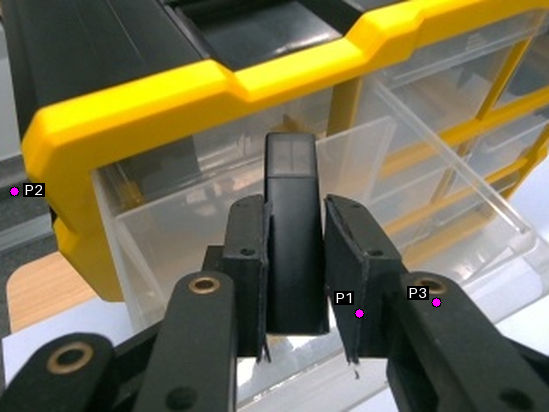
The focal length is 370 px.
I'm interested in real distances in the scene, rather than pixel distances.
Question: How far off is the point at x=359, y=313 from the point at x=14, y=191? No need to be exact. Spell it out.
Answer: sixty inches

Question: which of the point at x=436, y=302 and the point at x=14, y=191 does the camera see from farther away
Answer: the point at x=14, y=191

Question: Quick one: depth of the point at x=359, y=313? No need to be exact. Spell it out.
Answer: three inches

